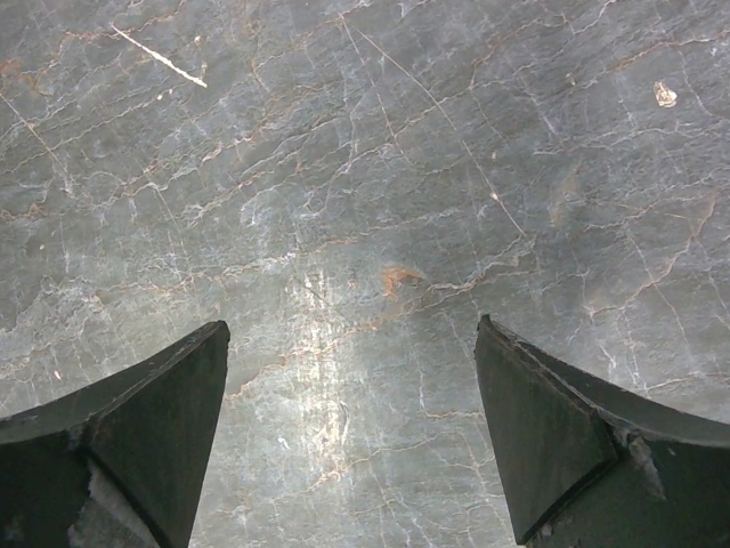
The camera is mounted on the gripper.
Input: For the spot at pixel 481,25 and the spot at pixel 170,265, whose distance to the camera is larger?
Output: spot at pixel 170,265
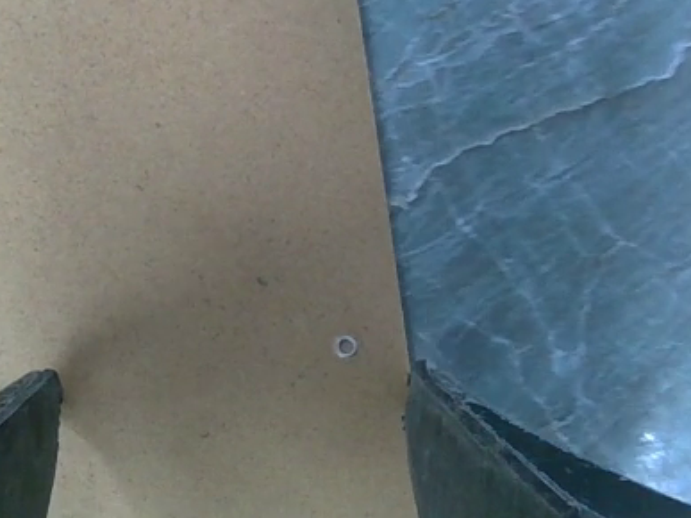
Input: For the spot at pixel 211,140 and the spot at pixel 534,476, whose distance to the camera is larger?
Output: spot at pixel 211,140
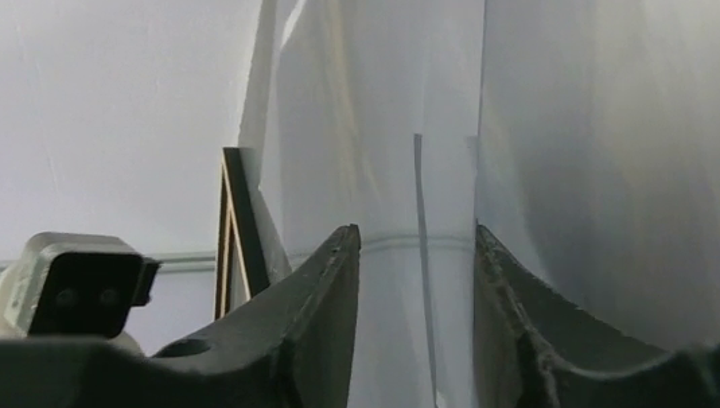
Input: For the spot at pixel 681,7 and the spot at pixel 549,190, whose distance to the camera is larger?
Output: spot at pixel 549,190
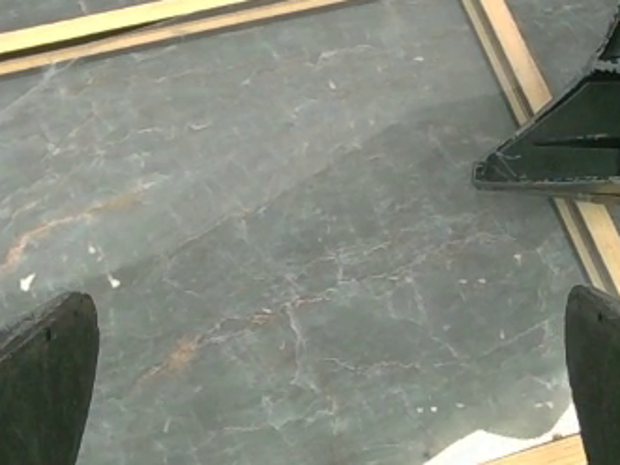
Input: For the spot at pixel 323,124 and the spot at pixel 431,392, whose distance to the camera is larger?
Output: spot at pixel 323,124
